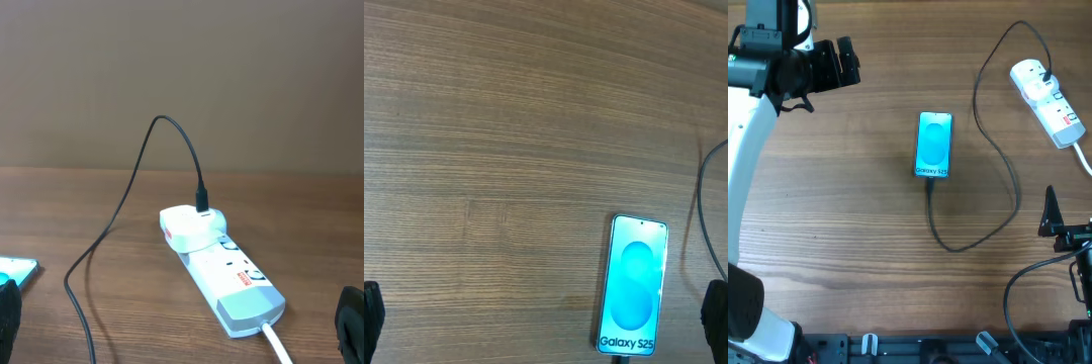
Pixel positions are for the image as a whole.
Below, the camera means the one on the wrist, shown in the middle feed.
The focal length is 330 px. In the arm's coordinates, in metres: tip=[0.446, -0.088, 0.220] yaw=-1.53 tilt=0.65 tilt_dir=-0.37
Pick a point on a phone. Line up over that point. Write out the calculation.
Phone: at (634, 285)
Going straight down, the gripper lands at: (472, 246)
Error right in the image ~ 0.174 m
Error up in the image ~ -0.043 m
Image right, in the arm's axes = (cos(yaw), sin(yaw)) = (cos(-1.53), sin(-1.53)) = (0.041, -0.999)
Image up, in the arm's axes = (-sin(yaw), cos(yaw)) = (0.999, 0.041)
Move = error right * image right + error up * image up = 0.174 * (0.041, -0.999) + (-0.043) * (0.999, 0.041) = (-0.036, -0.176) m
Target = tip + move = (0.446, -0.088) + (-0.036, -0.176) = (0.410, -0.264) m
Distance to move = sqrt((-0.036)**2 + (-0.176)**2) = 0.180 m
Lined up to begin with (within 0.02 m)? 0.180 >= 0.02, so no
